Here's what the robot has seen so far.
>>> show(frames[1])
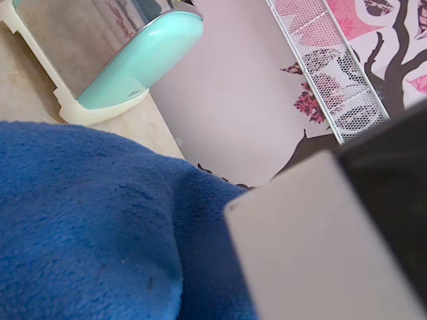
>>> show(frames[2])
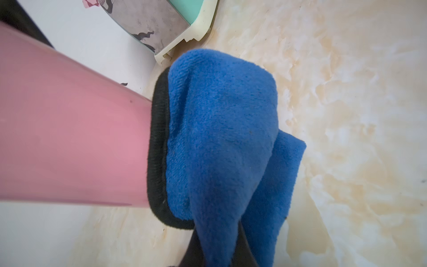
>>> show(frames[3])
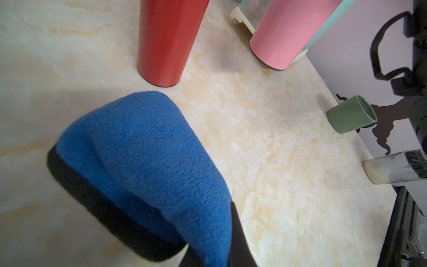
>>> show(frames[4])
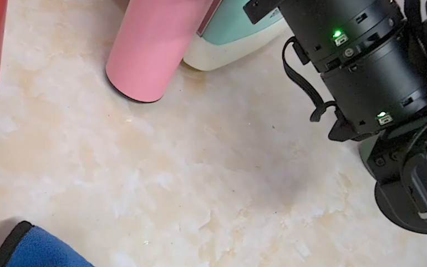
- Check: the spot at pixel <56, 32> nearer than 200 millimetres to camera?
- No.
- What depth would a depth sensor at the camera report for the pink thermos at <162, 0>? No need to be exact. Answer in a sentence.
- The scene depth at the pink thermos at <162, 0> is 305 millimetres.
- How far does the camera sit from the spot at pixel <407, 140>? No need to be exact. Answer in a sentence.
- The spot at pixel <407, 140> sits 283 millimetres from the camera.
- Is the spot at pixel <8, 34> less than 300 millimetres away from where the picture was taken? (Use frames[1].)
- No.
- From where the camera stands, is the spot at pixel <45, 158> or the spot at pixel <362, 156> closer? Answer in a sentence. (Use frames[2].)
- Of the spot at pixel <45, 158> and the spot at pixel <362, 156>, the lower depth value goes to the spot at pixel <45, 158>.
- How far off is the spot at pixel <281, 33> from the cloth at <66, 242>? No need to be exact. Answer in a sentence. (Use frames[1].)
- The vector from the cloth at <66, 242> to the spot at pixel <281, 33> has a length of 695 millimetres.
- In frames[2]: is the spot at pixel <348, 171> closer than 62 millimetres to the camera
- No.
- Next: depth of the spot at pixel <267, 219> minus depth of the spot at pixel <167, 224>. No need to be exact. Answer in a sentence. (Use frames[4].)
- The additional distance from the camera to the spot at pixel <267, 219>, beyond the spot at pixel <167, 224>, is 69 millimetres.
